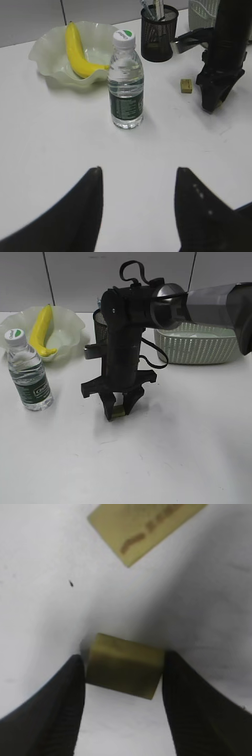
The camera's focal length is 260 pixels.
Q1. which is nearer, pixel (x=146, y=15) or pixel (x=164, y=166)
A1. It's pixel (x=164, y=166).

Q2. Order pixel (x=147, y=236) and pixel (x=37, y=59) by distance to the camera: which is closest?
A2. It looks like pixel (x=147, y=236) is nearer.

Q3. Could you work out the distance between pixel (x=164, y=166) and pixel (x=37, y=59)?
A3. Somewhere around 33.7 cm.

Q4. Estimate depth: pixel (x=52, y=70).
A4. Around 56.8 cm.

Q5. Between pixel (x=71, y=68) and pixel (x=147, y=236), what's the distance?
A5. About 38.6 cm, straight-line.

Q6. Tell me the distance between pixel (x=52, y=70) and pixel (x=146, y=15).
A6. About 23.8 cm apart.

Q7. Estimate the distance between the camera and pixel (x=108, y=55).
A7. It's roughly 60.4 cm from the lens.

Q8. Guess how far pixel (x=71, y=68) is from the lens.
A8. I'd say 57.1 cm.

